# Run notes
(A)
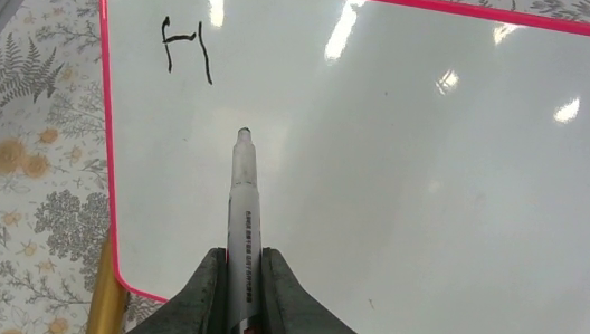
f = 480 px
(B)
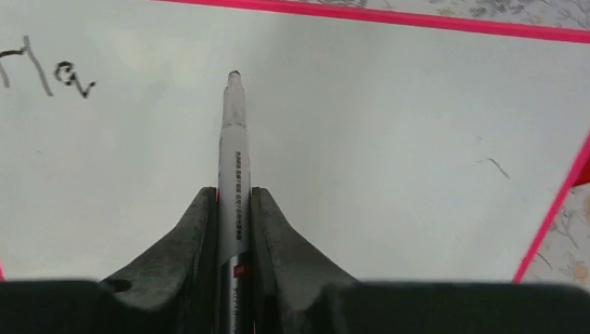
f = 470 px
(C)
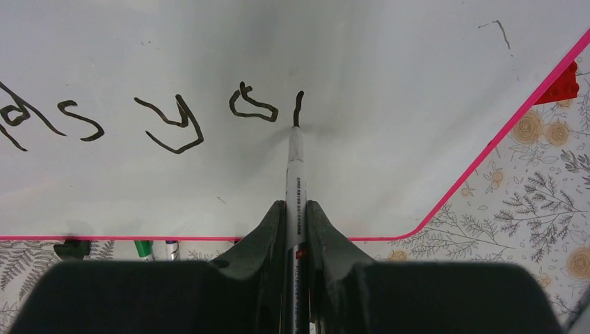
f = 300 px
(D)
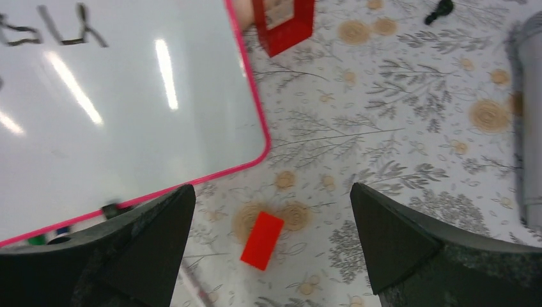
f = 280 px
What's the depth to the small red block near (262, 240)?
It's about 26.2 centimetres away.
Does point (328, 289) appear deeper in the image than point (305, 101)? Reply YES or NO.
NO.
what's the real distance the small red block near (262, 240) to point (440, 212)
That's roughly 17.7 centimetres.
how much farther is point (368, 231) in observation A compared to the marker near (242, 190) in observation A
About 21.4 centimetres further away.
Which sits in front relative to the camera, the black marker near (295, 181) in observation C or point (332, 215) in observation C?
That's the black marker near (295, 181) in observation C.
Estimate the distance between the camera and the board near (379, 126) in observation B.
29.1 centimetres or so.
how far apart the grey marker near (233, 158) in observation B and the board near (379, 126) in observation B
Estimated: 16.3 centimetres.
